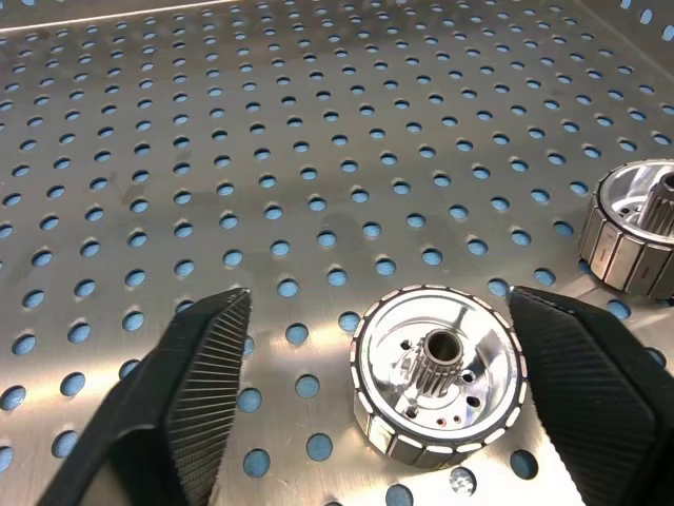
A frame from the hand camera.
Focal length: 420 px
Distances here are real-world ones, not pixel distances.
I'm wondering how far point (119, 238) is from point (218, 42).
14.0cm
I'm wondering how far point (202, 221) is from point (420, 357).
9.9cm
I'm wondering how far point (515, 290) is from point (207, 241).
10.4cm
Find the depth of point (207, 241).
15.2cm
